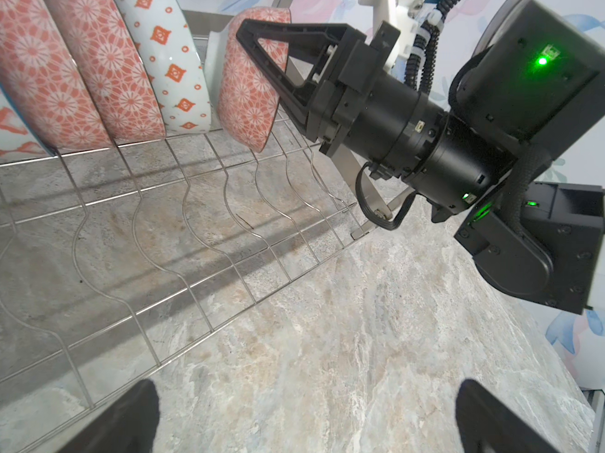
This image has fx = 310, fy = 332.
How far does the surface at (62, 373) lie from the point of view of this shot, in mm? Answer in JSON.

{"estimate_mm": 213}

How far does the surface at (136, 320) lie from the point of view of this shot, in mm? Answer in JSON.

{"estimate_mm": 244}

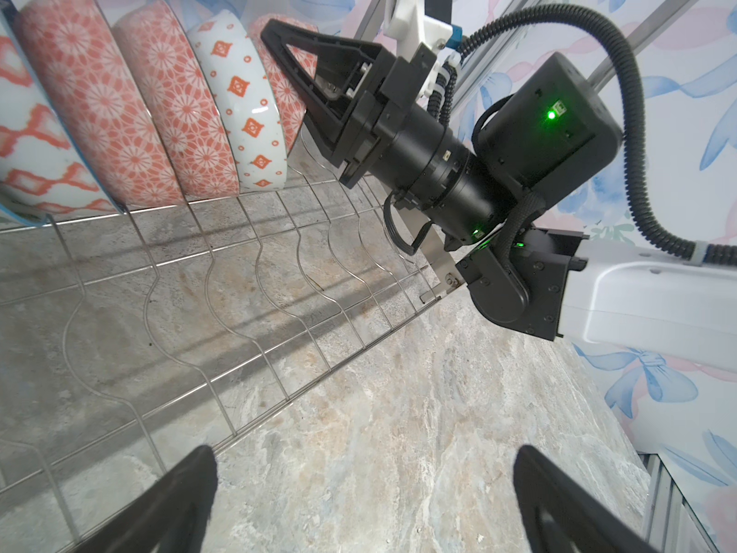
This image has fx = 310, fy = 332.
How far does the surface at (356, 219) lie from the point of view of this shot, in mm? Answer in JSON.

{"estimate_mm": 390}

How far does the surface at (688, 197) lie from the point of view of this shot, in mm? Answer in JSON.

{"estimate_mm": 446}

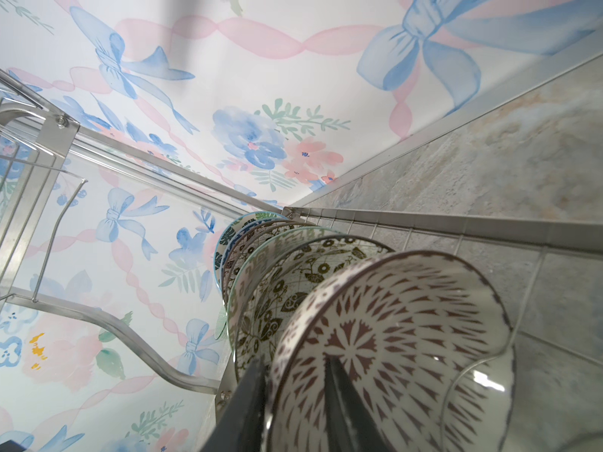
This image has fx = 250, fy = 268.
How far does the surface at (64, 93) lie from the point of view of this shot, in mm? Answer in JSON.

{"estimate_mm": 474}

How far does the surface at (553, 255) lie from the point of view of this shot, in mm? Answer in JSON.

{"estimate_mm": 144}

